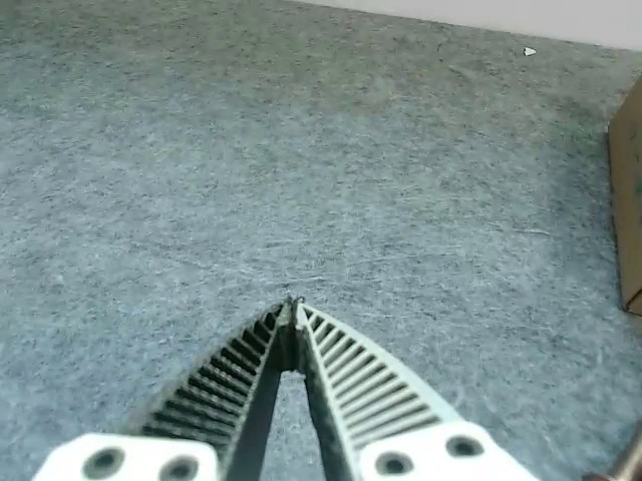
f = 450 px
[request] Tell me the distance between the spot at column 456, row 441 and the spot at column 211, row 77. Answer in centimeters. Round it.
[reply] 33 centimetres or so.
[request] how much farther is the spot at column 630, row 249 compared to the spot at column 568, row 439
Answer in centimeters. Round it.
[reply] About 5 centimetres further away.
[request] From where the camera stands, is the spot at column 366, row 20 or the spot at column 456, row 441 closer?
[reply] I'd say the spot at column 456, row 441.
